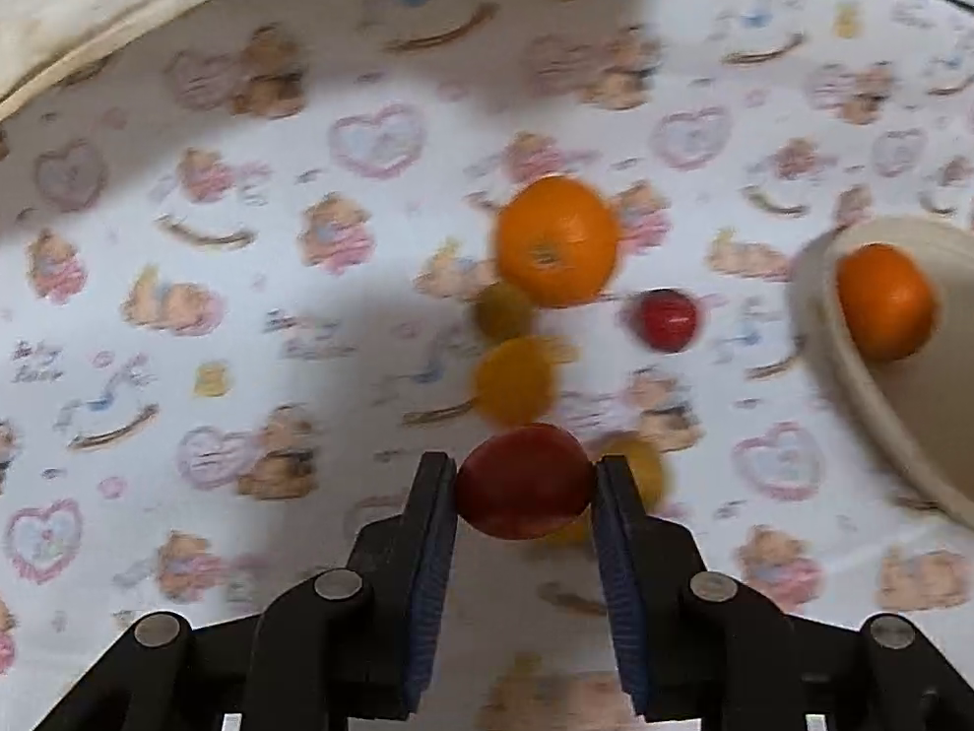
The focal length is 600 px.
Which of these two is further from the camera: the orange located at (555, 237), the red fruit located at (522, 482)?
the orange
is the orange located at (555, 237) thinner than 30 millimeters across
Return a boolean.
false
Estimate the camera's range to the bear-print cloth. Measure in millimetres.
about 217 millimeters
